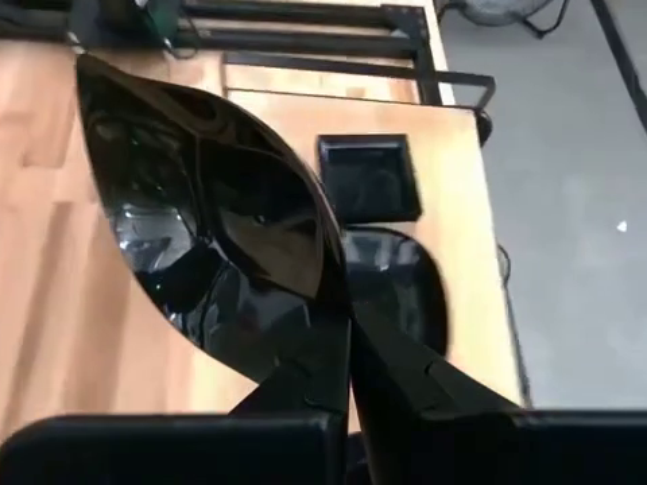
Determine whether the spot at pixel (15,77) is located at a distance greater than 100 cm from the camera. no
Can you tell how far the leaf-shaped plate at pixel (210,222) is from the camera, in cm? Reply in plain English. The depth is 12.6 cm.
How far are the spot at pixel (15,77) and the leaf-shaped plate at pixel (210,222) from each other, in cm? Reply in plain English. About 53.0 cm apart.
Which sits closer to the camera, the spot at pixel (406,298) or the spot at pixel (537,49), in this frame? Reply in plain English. The closer one is the spot at pixel (406,298).
